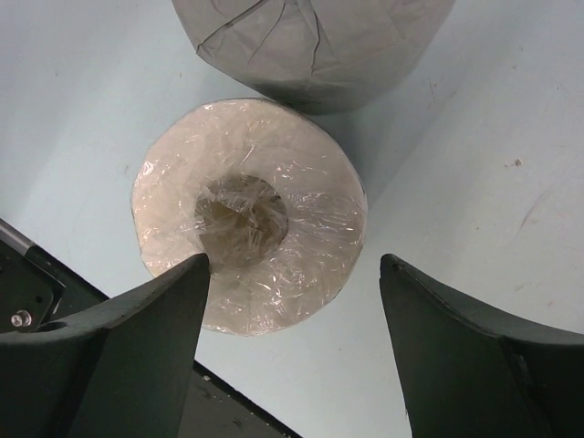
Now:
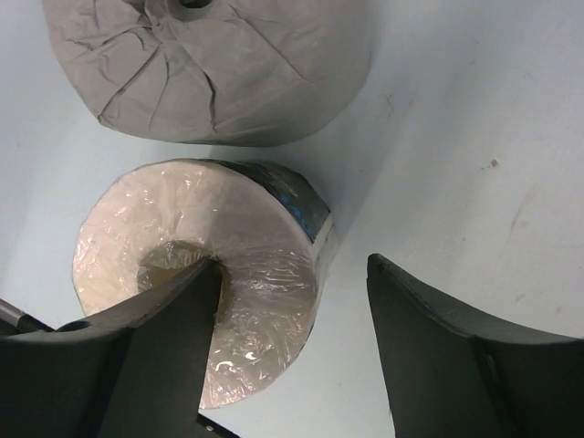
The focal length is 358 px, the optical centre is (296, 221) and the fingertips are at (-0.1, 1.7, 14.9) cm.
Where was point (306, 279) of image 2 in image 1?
[358, 225]
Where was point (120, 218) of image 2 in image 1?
[191, 145]
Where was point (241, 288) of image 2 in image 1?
[296, 226]
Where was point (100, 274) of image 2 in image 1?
[161, 196]
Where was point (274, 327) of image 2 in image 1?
[320, 265]
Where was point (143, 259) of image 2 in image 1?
[207, 185]
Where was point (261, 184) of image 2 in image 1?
[330, 135]
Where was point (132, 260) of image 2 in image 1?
[196, 185]
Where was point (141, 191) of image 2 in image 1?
[216, 122]
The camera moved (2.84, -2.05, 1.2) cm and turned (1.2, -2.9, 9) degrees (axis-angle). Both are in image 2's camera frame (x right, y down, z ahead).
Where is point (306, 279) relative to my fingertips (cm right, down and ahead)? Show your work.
Same point in image 1: (358, 225)
Lens distortion: small
Corrected for the turn = (358, 225) rotated by (-1.2, 2.9, -9) degrees = (377, 221)
Parallax in x = 377 − 306 = 71 px
Pixels from centre = 377 − 296 = 81 px
Depth = (focal length × move right − pixels from centre × move ahead) / parallax = (358 × 2.84 − 81 × 1.2) / 71 = (1016.72 − 97.2) / 71 = 919.52 / 71 = 13.0 cm
Right of the camera = (x − centre x) × depth / focal length = (306 − 296) × 13.0 / 358 = 0.4 cm
Down from the camera = (y − centre y) × depth / focal length = (279 − 221) × 13.0 / 358 = 2.1 cm
Offset = (right, down, depth) − fingertips = (0.4, 2.1, 13.0) − (-0.1, 1.7, 14.9) = (0.5, 0.4, -1.9) cm
Between the fingers? maybe
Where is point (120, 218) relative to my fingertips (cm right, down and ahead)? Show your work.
Same point in image 1: (191, 145)
Lens distortion: small
Corrected for the turn = (191, 145) rotated by (-1.2, 2.9, -9) degrees = (201, 169)
Parallax in x = 201 − 120 = 81 px
Pixels from centre = 201 − 296 = -95 px
Depth = (focal length × move right − pixels from centre × move ahead) / parallax = (358 × 2.84 − (-95) × 1.2) / 81 = (1016.72 − (-114)) / 81 = 1130.72 / 81 = 14.0 cm
Right of the camera = (x − centre x) × depth / focal length = (120 − 296) × 14.0 / 358 = -6.9 cm
Down from the camera = (y − centre y) × depth / focal length = (218 − 221) × 14.0 / 358 = -0.1 cm
Offset = (right, down, depth) − fingertips = (-6.9, -0.1, 14.0) − (-0.1, 1.7, 14.9) = (-6.8, -1.8, -0.9) cm
Between the fingers? no
